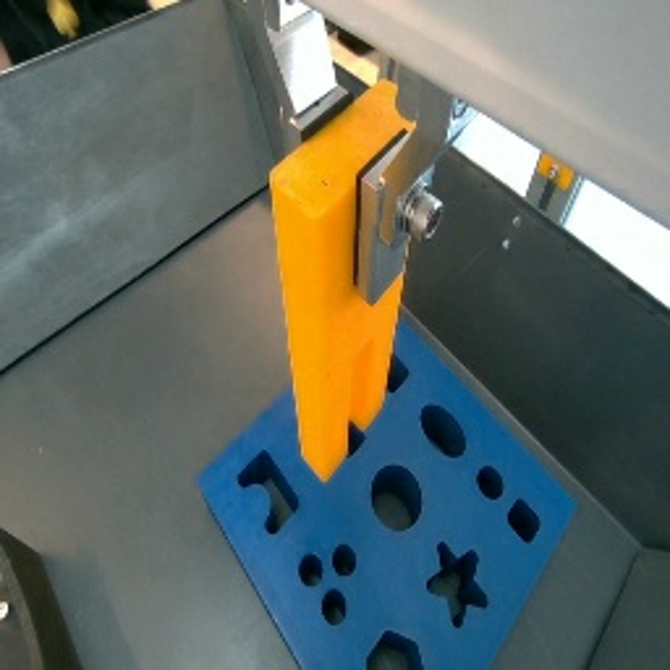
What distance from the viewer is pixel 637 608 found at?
329 millimetres

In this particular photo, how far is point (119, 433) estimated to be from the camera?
0.414m

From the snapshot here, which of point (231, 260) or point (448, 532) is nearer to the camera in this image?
point (448, 532)

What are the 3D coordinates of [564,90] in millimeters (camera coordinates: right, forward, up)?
(36, 62, 28)

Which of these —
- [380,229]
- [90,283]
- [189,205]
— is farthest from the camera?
[189,205]

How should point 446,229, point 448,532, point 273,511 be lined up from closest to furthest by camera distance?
point 448,532
point 273,511
point 446,229

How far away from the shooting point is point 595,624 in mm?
343

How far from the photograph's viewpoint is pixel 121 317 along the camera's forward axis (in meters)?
0.481

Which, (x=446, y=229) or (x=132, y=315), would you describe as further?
(x=132, y=315)

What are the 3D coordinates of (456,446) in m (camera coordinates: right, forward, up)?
(0.122, 0.384, -0.079)

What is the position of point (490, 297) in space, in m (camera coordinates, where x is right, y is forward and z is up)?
(0.166, 0.414, 0.029)

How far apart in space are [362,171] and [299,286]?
1.38 inches

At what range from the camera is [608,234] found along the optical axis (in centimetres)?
37.7

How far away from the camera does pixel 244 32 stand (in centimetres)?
56.3

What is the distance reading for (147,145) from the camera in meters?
0.512

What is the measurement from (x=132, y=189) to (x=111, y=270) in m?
0.080

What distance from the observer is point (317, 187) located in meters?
0.115

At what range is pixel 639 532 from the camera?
1.217 feet

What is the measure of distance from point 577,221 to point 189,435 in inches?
16.25

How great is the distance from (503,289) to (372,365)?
0.252 m

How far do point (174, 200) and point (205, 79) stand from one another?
0.441ft

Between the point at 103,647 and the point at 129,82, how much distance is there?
46.7 cm

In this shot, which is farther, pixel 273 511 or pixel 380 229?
pixel 273 511
